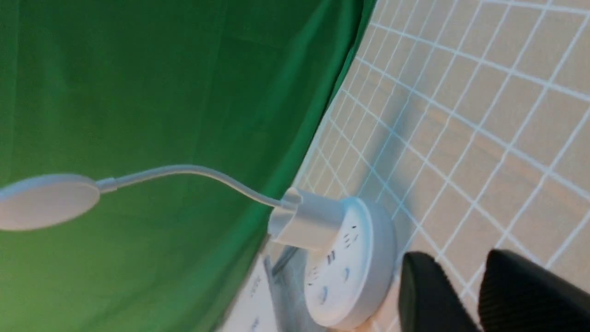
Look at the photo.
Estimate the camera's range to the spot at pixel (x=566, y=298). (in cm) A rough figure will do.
9 centimetres
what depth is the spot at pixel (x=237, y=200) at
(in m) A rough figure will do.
0.71 metres
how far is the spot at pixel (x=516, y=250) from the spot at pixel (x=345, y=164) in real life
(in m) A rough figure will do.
0.28 metres
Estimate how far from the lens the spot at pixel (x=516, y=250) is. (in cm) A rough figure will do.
28 centimetres
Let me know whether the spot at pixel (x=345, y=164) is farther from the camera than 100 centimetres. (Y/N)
N
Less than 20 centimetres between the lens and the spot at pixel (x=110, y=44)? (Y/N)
N
